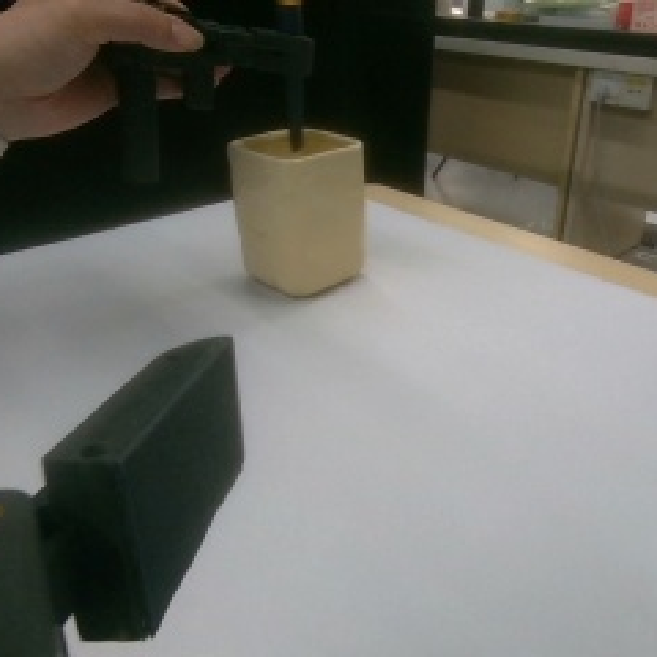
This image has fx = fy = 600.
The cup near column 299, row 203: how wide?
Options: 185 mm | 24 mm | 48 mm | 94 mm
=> 94 mm
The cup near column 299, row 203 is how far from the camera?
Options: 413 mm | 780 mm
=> 413 mm
